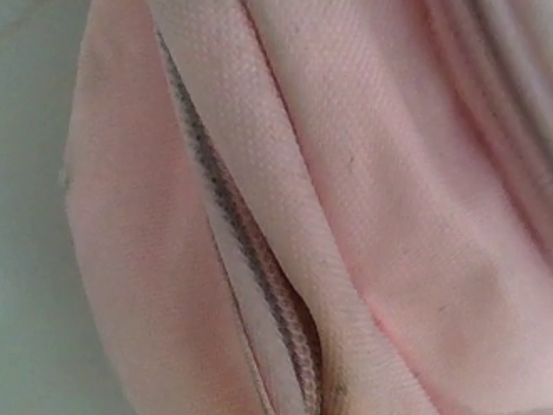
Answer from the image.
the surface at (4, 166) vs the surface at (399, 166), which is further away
Of the surface at (4, 166) and the surface at (399, 166), the one farther from the camera is the surface at (4, 166).
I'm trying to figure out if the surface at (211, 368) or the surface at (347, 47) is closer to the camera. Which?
Depth-wise, of the surface at (211, 368) and the surface at (347, 47), the nearer is the surface at (347, 47).
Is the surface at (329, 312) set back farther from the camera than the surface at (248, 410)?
No.
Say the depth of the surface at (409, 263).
The surface at (409, 263) has a depth from the camera of 10.6 cm.
